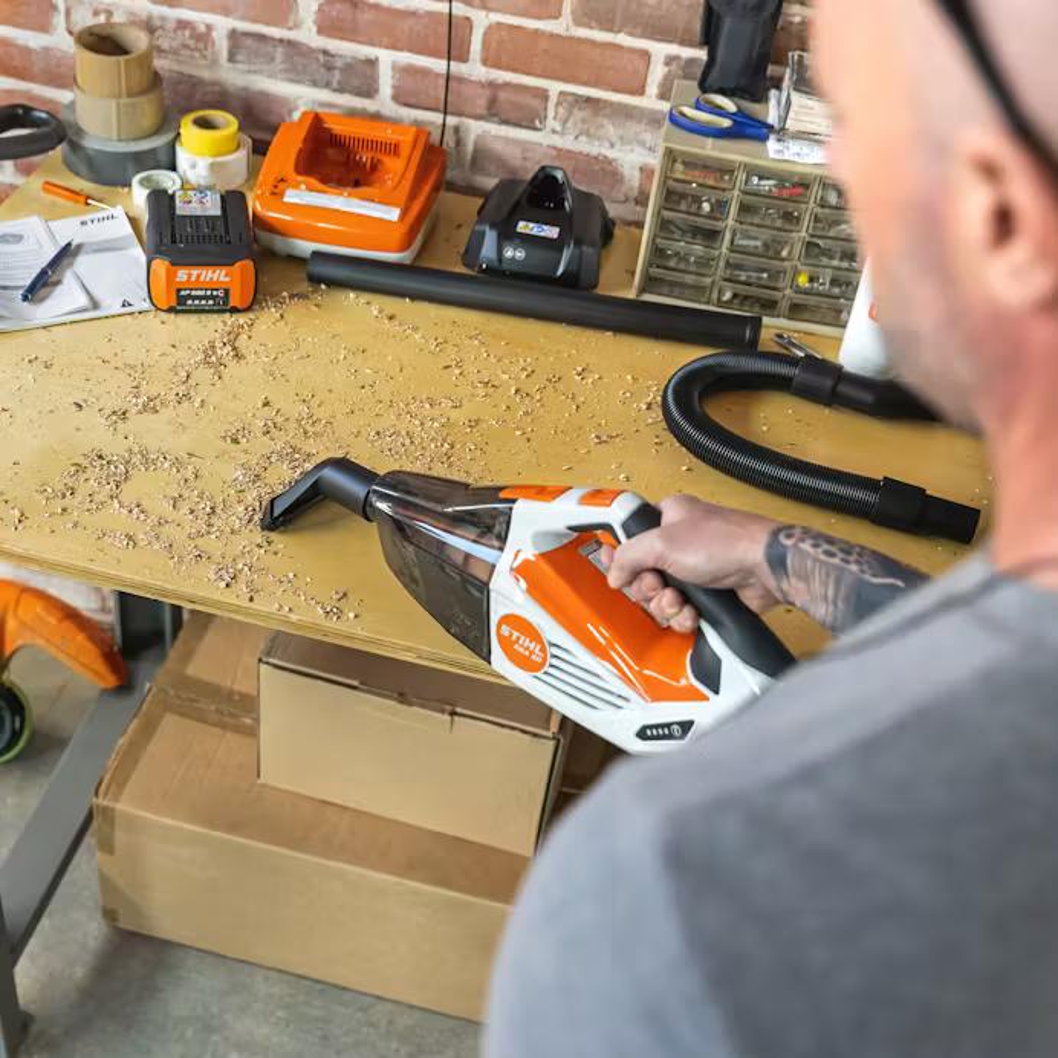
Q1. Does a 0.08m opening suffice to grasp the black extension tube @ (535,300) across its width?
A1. yes

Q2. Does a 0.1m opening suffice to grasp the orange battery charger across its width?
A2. no

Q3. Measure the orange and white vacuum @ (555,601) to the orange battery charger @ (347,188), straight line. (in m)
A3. 0.68m or so.

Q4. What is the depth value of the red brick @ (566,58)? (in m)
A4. Approximately 2.26m.

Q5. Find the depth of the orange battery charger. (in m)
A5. The orange battery charger sits about 2.19m away.

